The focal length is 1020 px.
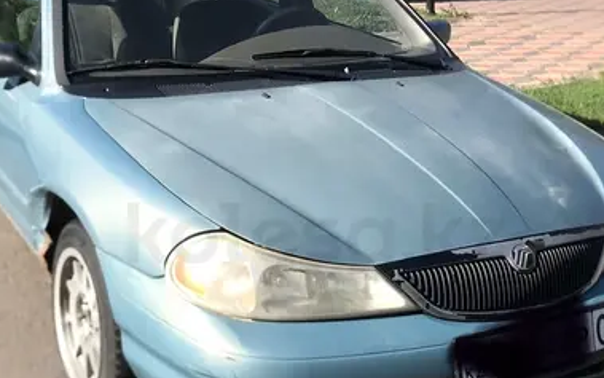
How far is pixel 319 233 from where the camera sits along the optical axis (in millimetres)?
2735

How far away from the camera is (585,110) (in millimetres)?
6620

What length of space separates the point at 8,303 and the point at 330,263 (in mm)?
2031

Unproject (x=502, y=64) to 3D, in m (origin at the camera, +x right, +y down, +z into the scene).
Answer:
(1.72, -1.06, 8.73)

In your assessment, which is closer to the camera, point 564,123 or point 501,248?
point 501,248

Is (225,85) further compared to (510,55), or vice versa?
(510,55)

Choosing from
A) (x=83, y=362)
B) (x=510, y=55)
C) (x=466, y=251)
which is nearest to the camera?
(x=466, y=251)

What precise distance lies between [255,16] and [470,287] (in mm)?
1766

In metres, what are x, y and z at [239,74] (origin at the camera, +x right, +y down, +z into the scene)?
(-0.23, -0.42, 3.73)

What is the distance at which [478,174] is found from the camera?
3.07 meters

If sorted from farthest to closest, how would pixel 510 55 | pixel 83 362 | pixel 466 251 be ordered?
pixel 510 55 → pixel 83 362 → pixel 466 251

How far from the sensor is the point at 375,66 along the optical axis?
3.95 metres

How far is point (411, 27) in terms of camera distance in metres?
4.33

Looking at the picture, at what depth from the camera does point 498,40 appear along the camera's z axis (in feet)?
33.5

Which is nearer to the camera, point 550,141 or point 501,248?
point 501,248

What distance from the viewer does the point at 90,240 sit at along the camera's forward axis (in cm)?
312

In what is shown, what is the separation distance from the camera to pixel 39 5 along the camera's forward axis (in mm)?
3876

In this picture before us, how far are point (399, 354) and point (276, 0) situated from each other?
2153mm

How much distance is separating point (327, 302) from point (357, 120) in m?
0.91

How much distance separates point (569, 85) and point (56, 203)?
5.14 meters

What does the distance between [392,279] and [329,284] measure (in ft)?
0.56

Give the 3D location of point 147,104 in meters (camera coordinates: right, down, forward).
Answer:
(-0.52, -0.28, 3.42)

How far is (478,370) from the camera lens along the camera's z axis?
8.79ft
